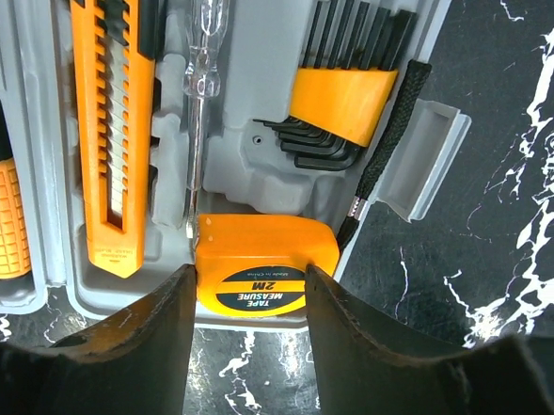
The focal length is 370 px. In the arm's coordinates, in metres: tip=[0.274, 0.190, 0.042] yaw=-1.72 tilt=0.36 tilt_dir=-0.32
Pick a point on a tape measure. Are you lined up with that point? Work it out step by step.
Tape measure: at (267, 266)
Where the gripper would land: (252, 276)
Error right in the picture ≈ 0.006 m
Error up in the picture ≈ 0.004 m
Picture right, in the arm's axes = (cos(yaw), sin(yaw)) = (cos(-1.72), sin(-1.72)) = (-0.149, -0.989)
Picture up, in the arm's axes = (-sin(yaw), cos(yaw)) = (0.989, -0.149)
Move = error right × picture right + error up × picture up = 0.006 × (-0.149, -0.989) + 0.004 × (0.989, -0.149) = (0.003, -0.007) m
New position = tip + move = (0.274, 0.190) + (0.003, -0.007) = (0.277, 0.183) m
Distance to move = √(0.003² + (-0.007)²) = 0.008 m
Lined up (within 0.02 m)? 0.008 < 0.02, so yes
